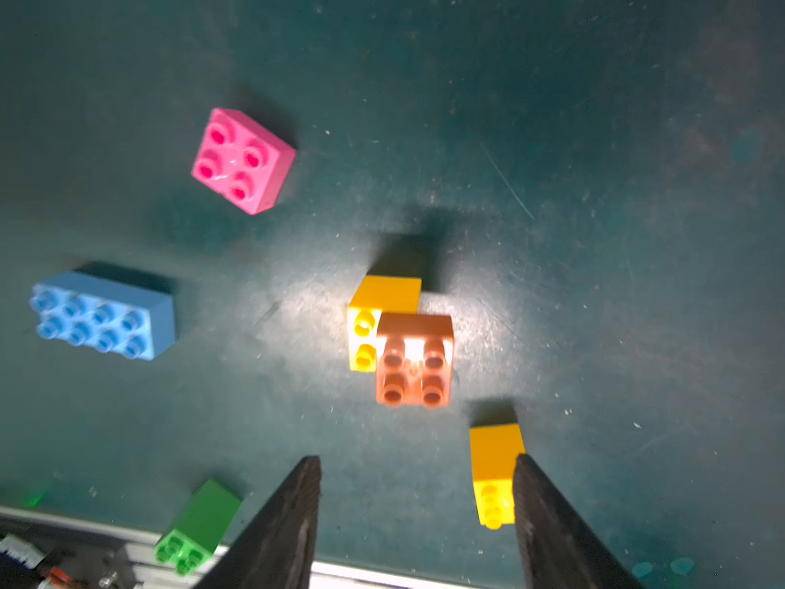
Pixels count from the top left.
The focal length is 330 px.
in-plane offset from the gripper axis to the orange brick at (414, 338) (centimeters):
right by 0.2, up by 1.3
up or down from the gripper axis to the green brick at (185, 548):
down
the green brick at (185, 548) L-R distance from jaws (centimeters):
left by 15.6
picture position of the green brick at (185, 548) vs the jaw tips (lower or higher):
lower
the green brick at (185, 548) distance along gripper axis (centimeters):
6.7
